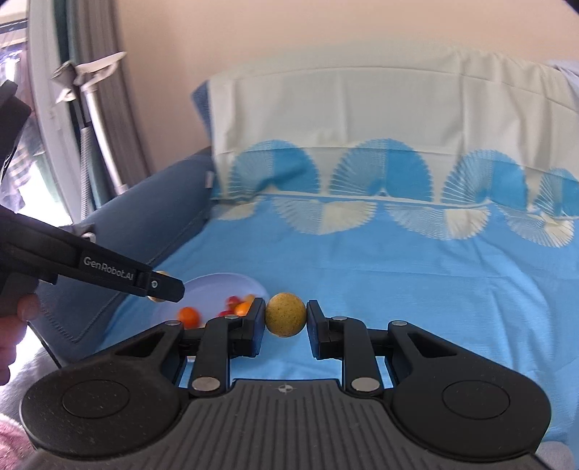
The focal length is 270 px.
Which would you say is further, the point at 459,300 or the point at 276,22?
the point at 276,22

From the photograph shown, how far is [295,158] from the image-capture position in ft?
2.227

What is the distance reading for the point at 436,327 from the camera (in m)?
0.333

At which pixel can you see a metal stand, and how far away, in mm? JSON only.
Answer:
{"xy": [98, 119], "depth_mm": 689}

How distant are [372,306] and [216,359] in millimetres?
365

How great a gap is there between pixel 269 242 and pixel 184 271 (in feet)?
0.632

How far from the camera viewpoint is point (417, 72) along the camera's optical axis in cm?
50.9

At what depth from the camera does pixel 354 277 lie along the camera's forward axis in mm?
460

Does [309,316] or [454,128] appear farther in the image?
[454,128]

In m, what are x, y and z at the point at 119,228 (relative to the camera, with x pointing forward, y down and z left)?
(0.476, -0.029, 0.339)

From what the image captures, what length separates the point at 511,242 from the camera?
1.418 feet

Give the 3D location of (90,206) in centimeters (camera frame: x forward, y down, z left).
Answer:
(76.9, -12.8, 69.4)

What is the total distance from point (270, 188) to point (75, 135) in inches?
32.17

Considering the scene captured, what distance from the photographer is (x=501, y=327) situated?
291mm

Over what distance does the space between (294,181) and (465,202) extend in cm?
45.2

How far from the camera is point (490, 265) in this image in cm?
40.1

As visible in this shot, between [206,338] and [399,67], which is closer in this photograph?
[206,338]

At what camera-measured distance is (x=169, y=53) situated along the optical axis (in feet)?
2.522
